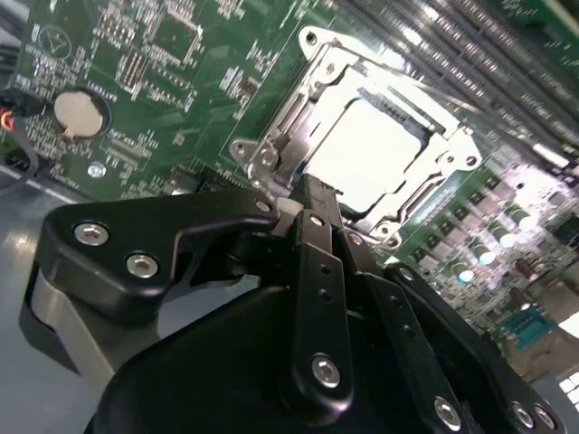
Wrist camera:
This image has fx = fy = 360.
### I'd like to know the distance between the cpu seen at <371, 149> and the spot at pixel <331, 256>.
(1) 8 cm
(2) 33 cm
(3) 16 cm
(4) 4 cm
(1)

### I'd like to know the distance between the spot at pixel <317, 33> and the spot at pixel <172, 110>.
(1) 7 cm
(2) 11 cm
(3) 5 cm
(1)

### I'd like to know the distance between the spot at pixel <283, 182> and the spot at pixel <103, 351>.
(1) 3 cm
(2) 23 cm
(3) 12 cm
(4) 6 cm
(3)

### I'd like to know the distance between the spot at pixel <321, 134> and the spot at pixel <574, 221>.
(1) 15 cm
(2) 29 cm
(1)

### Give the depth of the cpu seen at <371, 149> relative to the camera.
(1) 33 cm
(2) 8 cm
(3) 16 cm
(3)

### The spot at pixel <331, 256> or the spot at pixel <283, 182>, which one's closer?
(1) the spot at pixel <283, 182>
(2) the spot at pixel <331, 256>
(2)

